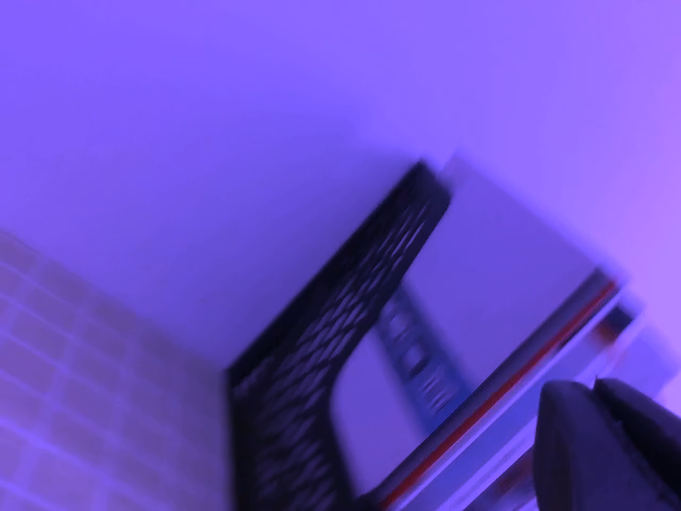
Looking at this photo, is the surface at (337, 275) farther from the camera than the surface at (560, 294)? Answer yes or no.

yes

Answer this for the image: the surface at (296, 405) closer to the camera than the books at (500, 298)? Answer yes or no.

no

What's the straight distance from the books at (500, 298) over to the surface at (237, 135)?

284 millimetres

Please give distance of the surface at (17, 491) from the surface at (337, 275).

320 millimetres

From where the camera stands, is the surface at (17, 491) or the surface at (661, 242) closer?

the surface at (17, 491)

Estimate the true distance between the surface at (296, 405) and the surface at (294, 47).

299 millimetres

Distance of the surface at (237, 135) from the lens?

571 millimetres

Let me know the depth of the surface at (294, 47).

551 millimetres

